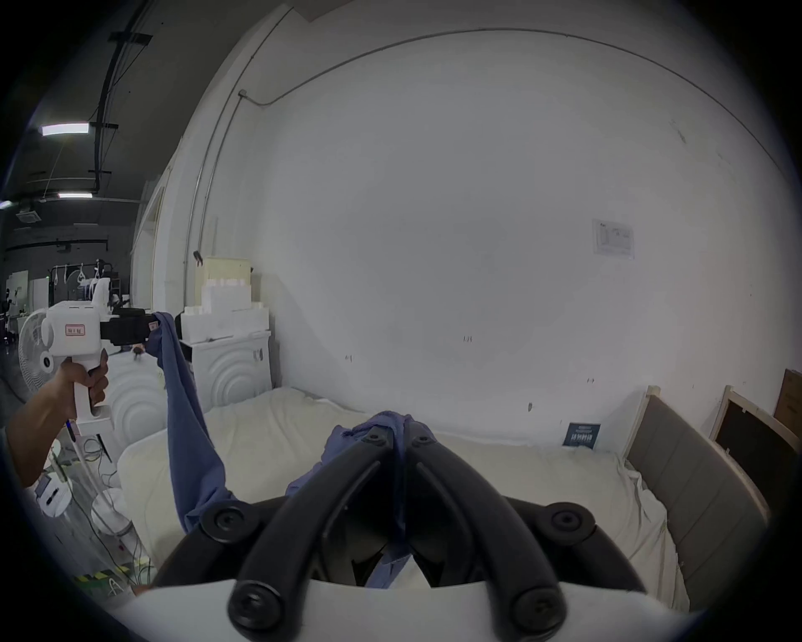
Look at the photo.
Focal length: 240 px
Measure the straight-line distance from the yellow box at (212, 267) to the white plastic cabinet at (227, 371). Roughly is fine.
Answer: 66 centimeters
